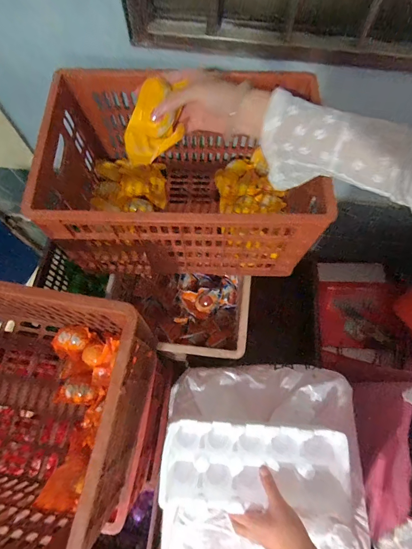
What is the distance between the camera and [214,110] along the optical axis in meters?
0.390

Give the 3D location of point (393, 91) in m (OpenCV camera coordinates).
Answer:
(0.336, -0.327, 0.562)

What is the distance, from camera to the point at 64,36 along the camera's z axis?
1.778 ft

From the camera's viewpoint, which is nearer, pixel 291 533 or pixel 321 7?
pixel 291 533

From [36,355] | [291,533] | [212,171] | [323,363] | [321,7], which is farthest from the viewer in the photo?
[323,363]

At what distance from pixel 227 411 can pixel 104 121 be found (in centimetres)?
61.6

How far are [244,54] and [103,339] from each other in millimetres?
570

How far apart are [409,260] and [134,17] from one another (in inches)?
42.45

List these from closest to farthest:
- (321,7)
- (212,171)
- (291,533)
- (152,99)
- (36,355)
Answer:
(152,99), (291,533), (321,7), (36,355), (212,171)

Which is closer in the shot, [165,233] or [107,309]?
[107,309]

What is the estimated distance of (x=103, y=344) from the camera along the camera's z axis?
22.99 inches

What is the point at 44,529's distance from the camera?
40.8cm

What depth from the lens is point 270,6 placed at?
21.15 inches

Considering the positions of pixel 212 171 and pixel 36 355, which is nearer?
pixel 36 355

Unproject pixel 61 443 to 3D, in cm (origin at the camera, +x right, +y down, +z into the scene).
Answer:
(-25.8, 30.3, 56.2)

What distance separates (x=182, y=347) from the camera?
2.107 ft

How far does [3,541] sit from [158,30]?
2.487ft

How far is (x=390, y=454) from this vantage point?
556 mm

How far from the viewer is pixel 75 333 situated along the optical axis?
58.7 cm

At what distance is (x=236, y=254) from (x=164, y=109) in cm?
29.7

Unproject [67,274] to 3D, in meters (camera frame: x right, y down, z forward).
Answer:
(-0.451, 0.001, 1.023)

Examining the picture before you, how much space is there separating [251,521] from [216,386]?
0.664 feet

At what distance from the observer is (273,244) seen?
1.847 ft
